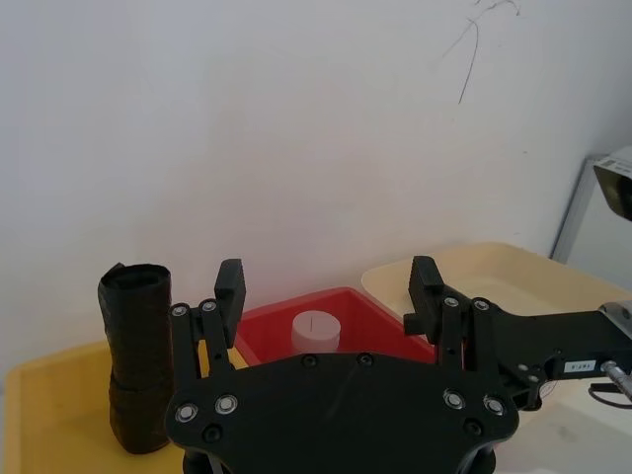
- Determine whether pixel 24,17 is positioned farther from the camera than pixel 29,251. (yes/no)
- no
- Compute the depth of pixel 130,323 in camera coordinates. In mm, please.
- 286 mm
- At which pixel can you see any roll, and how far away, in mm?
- 139,356, 298 mm
